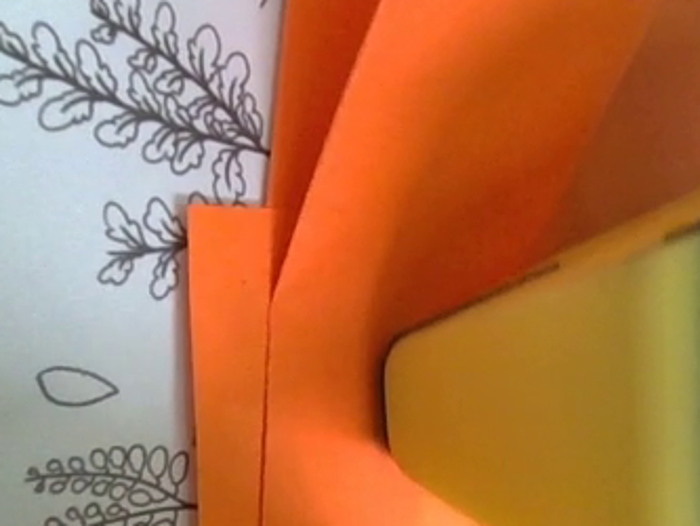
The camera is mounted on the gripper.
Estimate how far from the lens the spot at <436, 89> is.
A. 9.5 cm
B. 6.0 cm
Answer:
A. 9.5 cm
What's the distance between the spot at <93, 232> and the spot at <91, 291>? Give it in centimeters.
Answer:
0.5 cm.
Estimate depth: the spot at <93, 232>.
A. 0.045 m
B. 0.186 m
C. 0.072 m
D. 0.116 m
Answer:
C. 0.072 m
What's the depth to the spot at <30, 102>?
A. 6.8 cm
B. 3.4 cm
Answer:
A. 6.8 cm
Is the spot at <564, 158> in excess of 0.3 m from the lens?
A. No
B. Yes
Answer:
A. No
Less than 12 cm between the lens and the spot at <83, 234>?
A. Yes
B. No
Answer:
A. Yes
